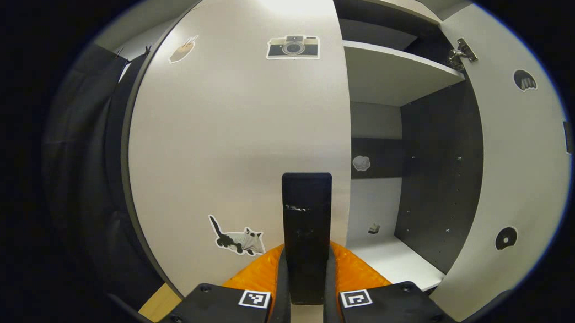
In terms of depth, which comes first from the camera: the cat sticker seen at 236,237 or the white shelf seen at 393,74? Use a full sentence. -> Looking at the cat sticker seen at 236,237 and the white shelf seen at 393,74, what sits nearer the lens is the cat sticker.
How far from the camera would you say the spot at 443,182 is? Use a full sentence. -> From the lens, the spot at 443,182 is about 23.6 centimetres away.
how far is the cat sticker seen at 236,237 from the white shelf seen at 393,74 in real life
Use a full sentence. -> Measured point to point, the white shelf seen at 393,74 and the cat sticker seen at 236,237 are 33.4 centimetres apart.
